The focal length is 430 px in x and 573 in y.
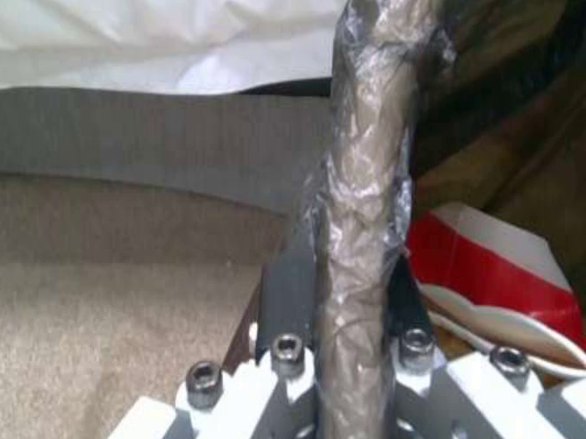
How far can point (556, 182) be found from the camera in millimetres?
230

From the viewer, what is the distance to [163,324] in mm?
539

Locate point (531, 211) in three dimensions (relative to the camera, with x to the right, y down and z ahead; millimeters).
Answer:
(135, -3, 243)

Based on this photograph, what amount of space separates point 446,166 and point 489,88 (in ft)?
0.147

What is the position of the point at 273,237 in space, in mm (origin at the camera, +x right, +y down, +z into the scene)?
(-30, 20, 633)

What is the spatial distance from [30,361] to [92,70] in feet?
0.897

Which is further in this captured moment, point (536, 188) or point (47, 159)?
point (47, 159)

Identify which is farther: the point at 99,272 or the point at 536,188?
the point at 99,272

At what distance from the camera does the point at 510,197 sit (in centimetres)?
24.7

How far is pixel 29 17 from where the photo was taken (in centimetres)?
34.2

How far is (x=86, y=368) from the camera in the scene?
1.631 feet

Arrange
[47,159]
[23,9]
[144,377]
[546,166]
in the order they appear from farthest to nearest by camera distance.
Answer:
[47,159], [144,377], [23,9], [546,166]

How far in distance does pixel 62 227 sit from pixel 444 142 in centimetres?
54.6

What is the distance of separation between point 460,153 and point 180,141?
445 mm

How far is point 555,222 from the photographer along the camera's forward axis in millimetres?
238

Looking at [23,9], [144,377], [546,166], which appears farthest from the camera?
[144,377]

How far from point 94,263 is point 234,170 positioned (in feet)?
0.698

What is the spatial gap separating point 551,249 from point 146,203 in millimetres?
535

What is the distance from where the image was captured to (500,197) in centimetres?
25.0

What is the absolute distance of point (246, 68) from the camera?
0.388 metres

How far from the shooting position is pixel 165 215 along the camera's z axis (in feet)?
2.054

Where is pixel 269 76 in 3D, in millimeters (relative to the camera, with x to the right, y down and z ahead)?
(-22, -99, 400)
